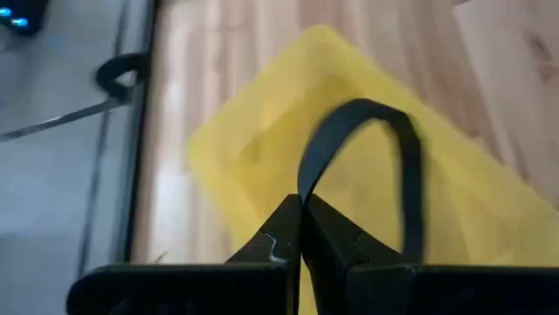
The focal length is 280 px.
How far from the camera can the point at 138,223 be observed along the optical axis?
365 millimetres

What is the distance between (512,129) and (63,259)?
2.17 m

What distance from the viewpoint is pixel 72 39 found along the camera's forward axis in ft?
7.59

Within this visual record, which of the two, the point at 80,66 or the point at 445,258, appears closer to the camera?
the point at 445,258

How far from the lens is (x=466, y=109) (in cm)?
25.5

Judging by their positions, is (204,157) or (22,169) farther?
(22,169)

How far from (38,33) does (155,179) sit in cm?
320.3

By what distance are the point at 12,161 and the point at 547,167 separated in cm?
297.7

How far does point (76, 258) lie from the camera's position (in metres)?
1.64

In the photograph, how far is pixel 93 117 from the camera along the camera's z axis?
1927mm

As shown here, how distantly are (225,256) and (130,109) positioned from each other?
263mm

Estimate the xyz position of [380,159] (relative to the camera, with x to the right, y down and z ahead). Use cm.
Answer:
(9.5, 0.0, 27.2)

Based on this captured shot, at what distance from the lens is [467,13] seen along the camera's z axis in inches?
10.91

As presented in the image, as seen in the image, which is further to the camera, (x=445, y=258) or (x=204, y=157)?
(x=204, y=157)

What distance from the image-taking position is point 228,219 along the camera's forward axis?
1.040 ft

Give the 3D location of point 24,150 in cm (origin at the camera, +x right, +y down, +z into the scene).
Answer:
(-195.3, -7.6, 212.7)

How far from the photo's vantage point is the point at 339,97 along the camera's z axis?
0.31 meters
